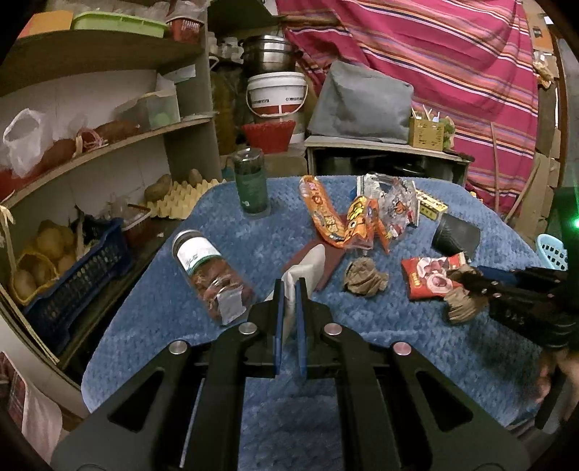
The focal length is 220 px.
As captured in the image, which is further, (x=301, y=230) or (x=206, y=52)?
(x=206, y=52)

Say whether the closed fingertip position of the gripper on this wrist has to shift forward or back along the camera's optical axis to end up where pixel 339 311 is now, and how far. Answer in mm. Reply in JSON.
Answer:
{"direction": "forward", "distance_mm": 101}

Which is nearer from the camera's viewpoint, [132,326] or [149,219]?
[132,326]

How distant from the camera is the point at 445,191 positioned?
48.3 cm

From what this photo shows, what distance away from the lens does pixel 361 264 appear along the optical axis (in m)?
0.24

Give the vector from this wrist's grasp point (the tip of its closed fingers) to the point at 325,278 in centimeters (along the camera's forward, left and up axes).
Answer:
(13.4, -4.3, -2.3)

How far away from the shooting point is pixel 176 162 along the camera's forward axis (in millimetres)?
873

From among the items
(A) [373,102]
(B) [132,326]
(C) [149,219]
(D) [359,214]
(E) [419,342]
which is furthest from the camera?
(A) [373,102]

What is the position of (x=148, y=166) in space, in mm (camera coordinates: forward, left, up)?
(759, 579, 266)

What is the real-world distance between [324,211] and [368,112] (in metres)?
0.75

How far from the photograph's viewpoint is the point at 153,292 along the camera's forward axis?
10.32 inches

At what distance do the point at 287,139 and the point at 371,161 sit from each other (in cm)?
43.3

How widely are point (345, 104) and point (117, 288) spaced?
1.07 m

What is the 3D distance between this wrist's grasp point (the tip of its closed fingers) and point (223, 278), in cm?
12.5

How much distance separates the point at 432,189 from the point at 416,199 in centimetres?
19.3

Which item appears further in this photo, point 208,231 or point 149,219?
point 149,219

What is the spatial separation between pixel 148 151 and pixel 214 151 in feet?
0.95

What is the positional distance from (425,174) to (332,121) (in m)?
0.51

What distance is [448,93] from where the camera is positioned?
88.4 cm

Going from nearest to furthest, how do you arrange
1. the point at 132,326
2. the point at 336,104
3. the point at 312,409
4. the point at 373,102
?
the point at 312,409 → the point at 132,326 → the point at 373,102 → the point at 336,104

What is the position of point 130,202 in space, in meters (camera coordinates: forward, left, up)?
(0.684, 0.598, 0.108)

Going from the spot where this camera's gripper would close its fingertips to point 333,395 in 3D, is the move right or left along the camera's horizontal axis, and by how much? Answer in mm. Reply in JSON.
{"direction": "right", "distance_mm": 37}

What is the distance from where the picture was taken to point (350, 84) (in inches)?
31.90

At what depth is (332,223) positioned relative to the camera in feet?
1.12

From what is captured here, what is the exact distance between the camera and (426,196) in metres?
0.43

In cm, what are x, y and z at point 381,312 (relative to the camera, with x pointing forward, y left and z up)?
(22.1, -10.2, -9.0)

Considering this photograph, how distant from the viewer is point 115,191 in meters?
0.61
